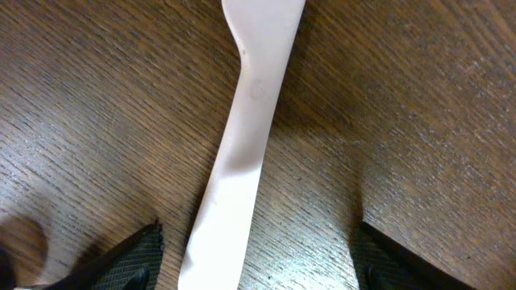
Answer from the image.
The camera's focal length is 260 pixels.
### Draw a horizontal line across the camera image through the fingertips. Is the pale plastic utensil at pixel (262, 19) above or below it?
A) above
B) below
A)

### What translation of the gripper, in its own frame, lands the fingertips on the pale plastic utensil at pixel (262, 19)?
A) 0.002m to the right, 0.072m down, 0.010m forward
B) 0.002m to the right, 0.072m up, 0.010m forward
B)

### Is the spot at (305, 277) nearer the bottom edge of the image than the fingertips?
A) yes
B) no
A)

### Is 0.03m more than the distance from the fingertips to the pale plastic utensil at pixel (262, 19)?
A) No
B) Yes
A)

